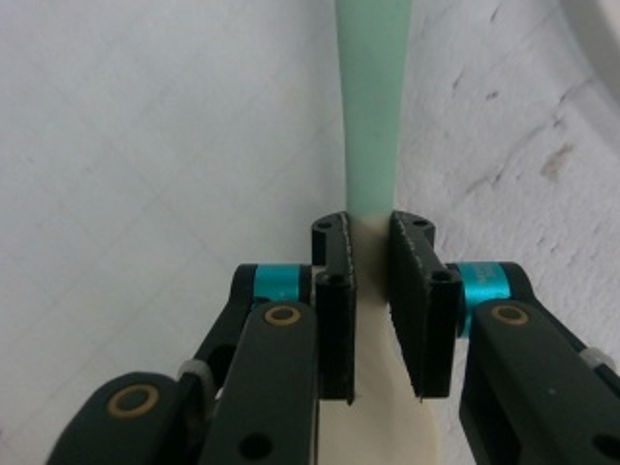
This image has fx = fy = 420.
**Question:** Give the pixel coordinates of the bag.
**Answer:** I don't see any bag in this image.

